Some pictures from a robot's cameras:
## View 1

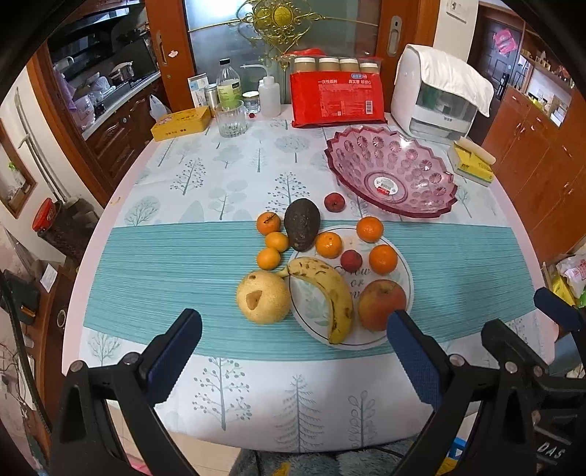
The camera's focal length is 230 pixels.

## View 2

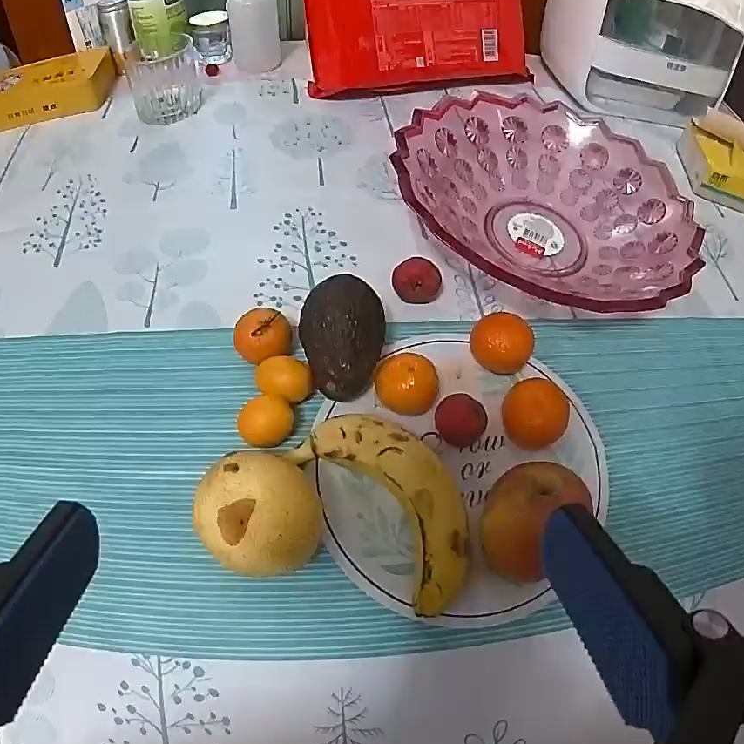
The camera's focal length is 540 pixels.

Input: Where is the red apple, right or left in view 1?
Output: Right.
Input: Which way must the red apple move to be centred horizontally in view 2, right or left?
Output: Left.
